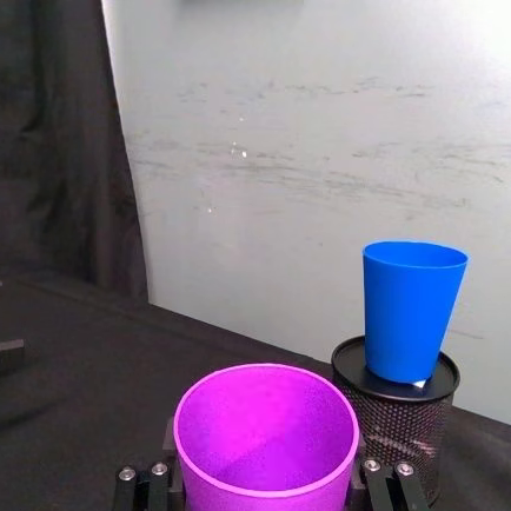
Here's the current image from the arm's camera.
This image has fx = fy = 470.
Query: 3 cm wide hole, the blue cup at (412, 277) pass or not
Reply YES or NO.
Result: NO
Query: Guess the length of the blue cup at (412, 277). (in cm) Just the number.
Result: 9.7
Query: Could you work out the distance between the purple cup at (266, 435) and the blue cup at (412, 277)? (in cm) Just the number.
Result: 14.6
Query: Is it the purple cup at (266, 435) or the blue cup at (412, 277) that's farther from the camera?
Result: blue cup
